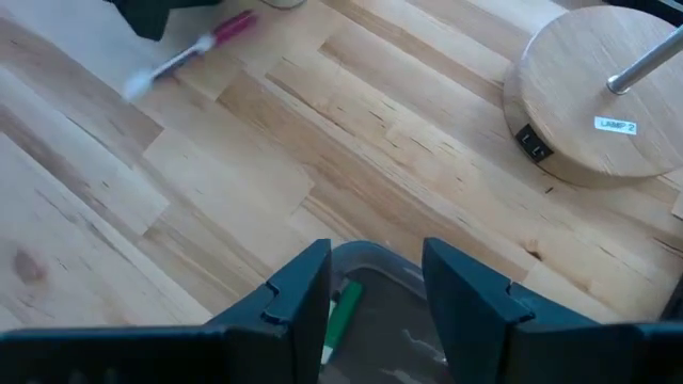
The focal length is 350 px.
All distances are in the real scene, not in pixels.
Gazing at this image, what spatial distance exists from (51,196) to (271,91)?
8.03 inches

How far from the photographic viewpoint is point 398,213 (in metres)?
0.270

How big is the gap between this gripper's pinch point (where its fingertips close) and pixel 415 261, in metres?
0.160

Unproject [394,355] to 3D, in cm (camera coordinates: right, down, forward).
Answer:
(3.3, 11.5, 24.5)

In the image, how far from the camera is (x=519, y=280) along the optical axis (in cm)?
25.4

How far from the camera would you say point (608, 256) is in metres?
0.255

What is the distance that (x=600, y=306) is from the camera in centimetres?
24.7

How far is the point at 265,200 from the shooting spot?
27.8 centimetres

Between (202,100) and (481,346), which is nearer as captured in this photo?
(481,346)

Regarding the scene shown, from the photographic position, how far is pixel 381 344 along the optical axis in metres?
0.247

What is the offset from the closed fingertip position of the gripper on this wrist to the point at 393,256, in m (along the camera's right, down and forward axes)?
(0.023, 0.030, 0.152)

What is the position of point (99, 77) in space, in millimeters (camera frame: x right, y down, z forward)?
(-226, -105, 312)

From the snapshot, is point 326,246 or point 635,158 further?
point 635,158

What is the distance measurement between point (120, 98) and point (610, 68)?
0.400m

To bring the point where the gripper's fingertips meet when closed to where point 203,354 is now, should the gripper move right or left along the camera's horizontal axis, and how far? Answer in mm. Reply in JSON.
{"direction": "left", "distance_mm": 25}

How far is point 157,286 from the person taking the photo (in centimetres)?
26.6

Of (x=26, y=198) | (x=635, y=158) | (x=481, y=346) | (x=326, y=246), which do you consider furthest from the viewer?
(x=26, y=198)

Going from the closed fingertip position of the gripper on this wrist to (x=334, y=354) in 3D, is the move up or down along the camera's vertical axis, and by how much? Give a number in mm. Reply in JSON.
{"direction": "down", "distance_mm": 97}

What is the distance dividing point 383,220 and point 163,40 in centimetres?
26.1

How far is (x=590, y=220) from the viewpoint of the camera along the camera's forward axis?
261 mm

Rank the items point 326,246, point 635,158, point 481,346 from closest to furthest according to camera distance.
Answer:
point 481,346, point 326,246, point 635,158

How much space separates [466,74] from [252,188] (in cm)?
20.4

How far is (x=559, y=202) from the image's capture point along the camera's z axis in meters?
0.266

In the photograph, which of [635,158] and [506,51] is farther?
[506,51]

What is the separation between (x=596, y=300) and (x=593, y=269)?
2.2cm

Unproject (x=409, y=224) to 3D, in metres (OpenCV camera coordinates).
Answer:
(0.047, 0.025, 0.268)

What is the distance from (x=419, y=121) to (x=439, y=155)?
33 mm
